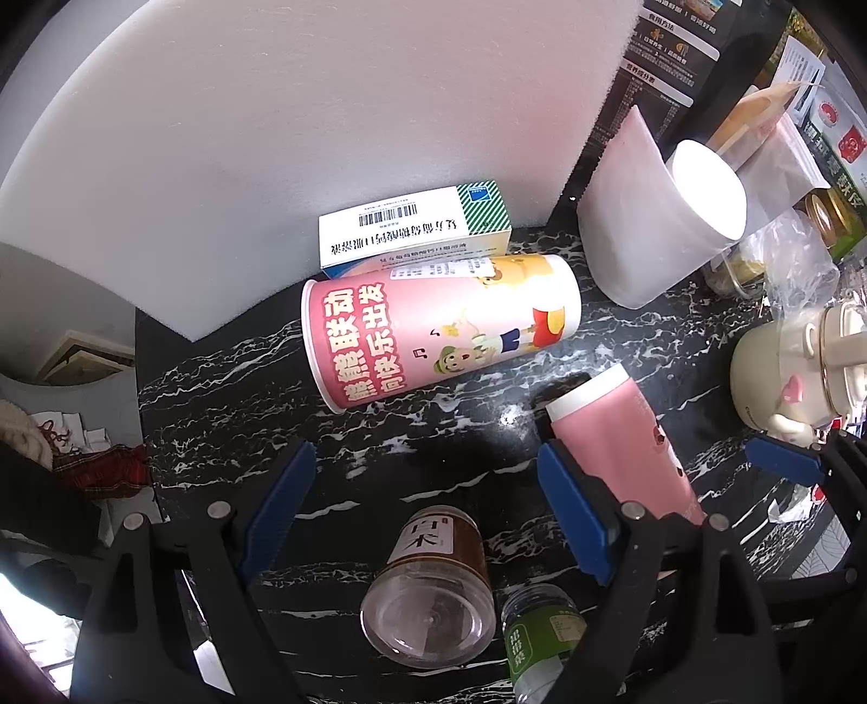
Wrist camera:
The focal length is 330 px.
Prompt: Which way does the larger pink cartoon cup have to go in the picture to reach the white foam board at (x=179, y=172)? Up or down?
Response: Up

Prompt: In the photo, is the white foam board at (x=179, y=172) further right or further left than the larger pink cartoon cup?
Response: Left

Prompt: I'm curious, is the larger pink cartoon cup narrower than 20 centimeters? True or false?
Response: True

